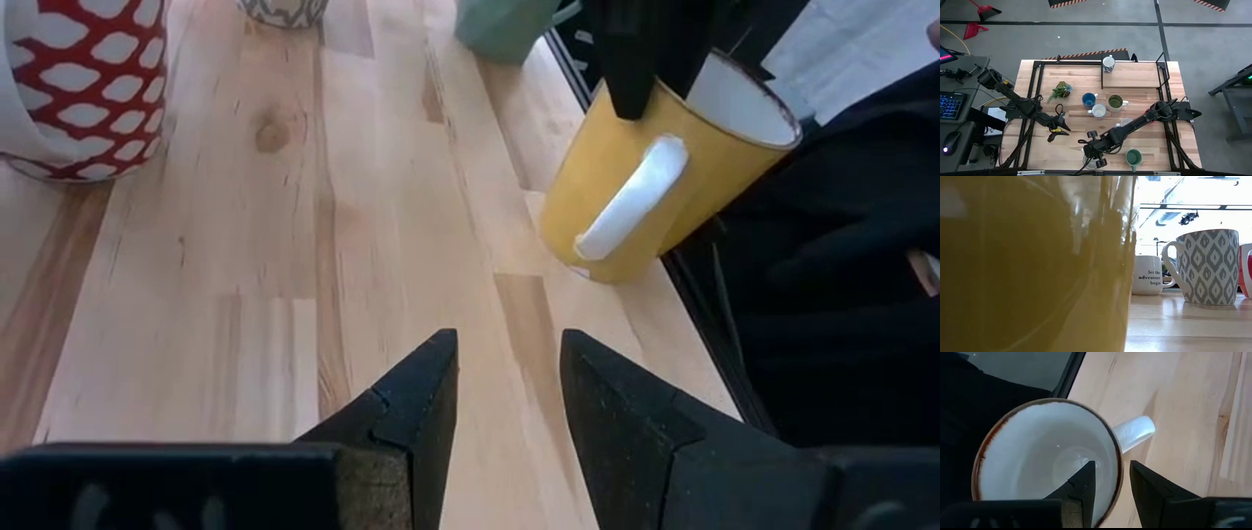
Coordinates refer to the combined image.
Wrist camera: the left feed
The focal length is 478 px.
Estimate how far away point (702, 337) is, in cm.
29.1
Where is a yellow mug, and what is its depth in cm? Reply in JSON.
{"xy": [645, 186], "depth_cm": 21.0}
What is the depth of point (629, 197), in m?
0.216
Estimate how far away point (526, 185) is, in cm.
32.2
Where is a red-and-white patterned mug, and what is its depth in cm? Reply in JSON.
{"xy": [74, 88], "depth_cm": 16.7}
